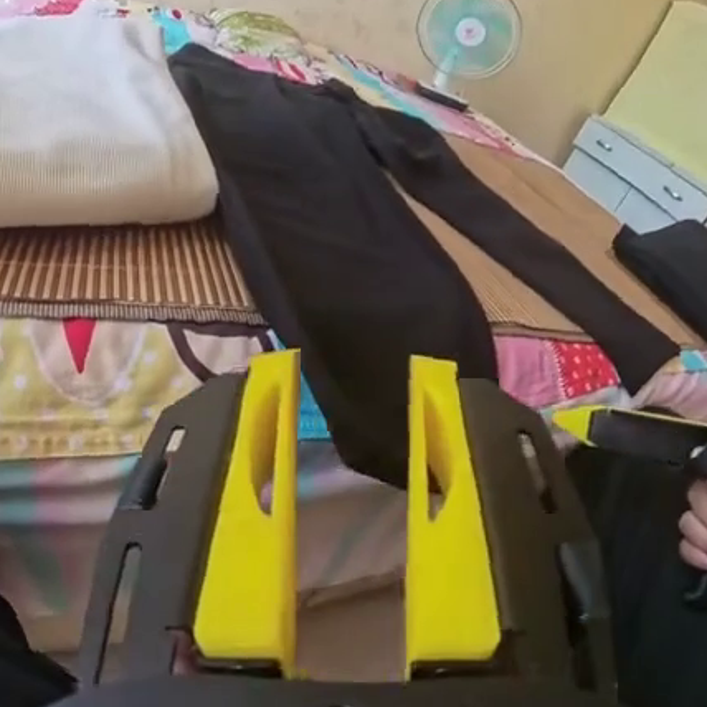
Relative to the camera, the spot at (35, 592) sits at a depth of 356 mm.
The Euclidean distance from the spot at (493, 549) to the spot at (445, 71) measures 2092 mm.
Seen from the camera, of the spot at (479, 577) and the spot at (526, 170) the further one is the spot at (526, 170).
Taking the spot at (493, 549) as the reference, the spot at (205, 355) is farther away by 225 mm.
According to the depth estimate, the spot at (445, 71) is 1737 mm from the camera.
